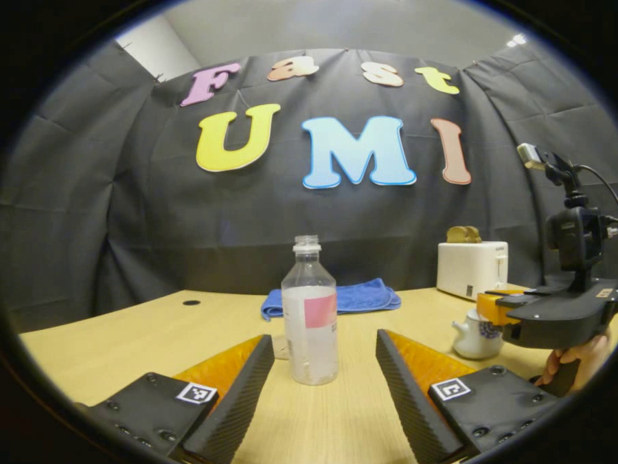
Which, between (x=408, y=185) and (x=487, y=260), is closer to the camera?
(x=487, y=260)

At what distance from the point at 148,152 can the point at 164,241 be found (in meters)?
0.477

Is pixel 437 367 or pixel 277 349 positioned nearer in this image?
pixel 437 367

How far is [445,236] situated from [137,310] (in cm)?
100.1

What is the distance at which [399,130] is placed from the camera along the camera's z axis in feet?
2.110

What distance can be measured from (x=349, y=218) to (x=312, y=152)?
27.5 cm

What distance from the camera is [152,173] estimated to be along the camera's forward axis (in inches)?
28.12

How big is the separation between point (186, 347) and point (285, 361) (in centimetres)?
18.7

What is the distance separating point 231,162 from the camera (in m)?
0.697

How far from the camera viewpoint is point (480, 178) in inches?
24.34

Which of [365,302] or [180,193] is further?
[180,193]

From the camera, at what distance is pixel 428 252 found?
612 millimetres

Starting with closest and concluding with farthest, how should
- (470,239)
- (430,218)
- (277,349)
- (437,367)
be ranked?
(437,367)
(277,349)
(470,239)
(430,218)

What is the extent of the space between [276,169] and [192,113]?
0.575m

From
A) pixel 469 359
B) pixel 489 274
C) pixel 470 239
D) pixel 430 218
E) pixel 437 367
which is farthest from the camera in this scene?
pixel 430 218

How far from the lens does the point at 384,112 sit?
0.658 meters

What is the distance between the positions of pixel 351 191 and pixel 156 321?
68.1 cm

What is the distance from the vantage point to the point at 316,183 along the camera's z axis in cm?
65.2

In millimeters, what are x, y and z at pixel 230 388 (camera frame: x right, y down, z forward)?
(-38, 81, 72)

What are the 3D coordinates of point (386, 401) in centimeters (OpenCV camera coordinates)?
(8.0, 20.3, 15.4)

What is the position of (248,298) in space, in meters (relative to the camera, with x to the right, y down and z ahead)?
(-0.190, 0.235, 0.639)

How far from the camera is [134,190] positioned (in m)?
0.705

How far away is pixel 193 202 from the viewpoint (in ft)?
2.301
